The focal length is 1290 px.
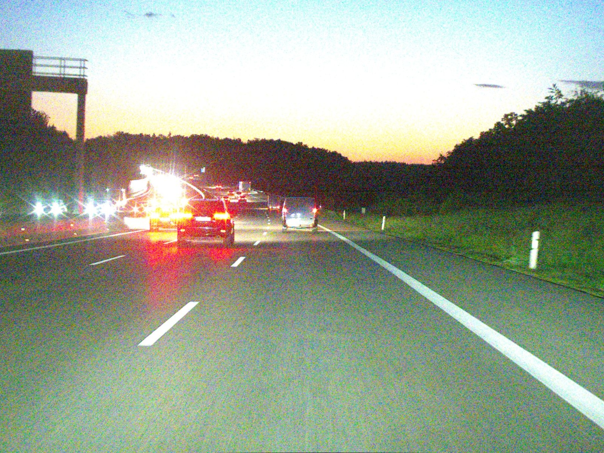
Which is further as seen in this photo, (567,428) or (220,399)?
(220,399)

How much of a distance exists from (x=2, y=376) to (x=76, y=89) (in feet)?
181

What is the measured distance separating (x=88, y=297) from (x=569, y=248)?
21.1 metres

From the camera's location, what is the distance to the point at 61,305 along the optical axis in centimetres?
1853

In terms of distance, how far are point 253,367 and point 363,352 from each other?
1.68 m

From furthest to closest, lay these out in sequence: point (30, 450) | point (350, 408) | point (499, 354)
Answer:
point (499, 354)
point (350, 408)
point (30, 450)

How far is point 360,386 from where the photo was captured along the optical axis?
35.2 feet

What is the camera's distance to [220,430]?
28.4 feet

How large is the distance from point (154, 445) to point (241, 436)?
64cm

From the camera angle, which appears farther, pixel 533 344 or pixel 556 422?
pixel 533 344

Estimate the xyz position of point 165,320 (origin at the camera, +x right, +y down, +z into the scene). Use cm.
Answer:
(-174, 120, 1657)

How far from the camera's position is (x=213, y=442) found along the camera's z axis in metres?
8.30

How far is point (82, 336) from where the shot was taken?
1449 centimetres

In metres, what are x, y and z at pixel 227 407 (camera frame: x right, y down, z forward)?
(-0.56, 1.34, 9.65)

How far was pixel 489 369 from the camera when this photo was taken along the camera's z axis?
39.6ft

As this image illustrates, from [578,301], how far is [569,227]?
2563 centimetres

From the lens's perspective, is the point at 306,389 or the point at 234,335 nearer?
the point at 306,389

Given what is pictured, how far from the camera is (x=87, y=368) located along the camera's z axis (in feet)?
38.5

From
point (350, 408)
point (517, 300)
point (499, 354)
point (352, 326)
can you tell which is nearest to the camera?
point (350, 408)

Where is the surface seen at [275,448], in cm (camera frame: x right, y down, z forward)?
(-17, 138, 810)

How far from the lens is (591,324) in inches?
660

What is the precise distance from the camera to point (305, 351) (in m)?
13.3

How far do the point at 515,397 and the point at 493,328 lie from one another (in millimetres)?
5972
